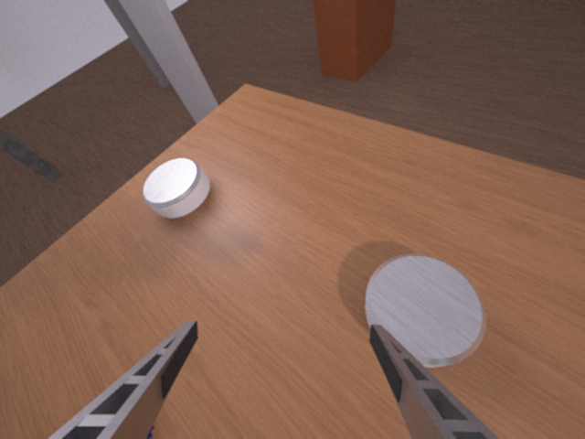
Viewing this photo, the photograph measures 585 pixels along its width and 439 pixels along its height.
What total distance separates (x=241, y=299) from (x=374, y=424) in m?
0.154

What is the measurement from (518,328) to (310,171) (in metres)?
0.258

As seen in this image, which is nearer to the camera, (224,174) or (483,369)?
(483,369)

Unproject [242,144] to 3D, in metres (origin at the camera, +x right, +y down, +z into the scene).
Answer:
(-0.079, -0.118, 0.403)

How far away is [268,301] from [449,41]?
234.2 centimetres

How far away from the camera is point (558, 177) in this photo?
26.1 cm

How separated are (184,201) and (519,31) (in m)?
2.466

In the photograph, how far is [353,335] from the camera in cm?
22.6

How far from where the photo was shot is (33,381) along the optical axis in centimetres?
26.9

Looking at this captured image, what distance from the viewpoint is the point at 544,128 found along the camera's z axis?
1247mm

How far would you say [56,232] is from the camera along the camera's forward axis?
1.638 meters

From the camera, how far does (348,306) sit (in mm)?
239

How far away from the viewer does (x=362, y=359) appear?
215mm

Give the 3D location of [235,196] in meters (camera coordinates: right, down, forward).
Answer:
(-0.078, -0.032, 0.347)

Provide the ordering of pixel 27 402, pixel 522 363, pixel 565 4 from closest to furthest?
1. pixel 522 363
2. pixel 27 402
3. pixel 565 4

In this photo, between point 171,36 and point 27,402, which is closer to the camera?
point 27,402

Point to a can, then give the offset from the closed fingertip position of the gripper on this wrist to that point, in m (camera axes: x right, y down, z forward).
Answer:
[427, 308], offset (0.106, 0.016, 0.075)

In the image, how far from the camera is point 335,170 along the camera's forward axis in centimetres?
33.2
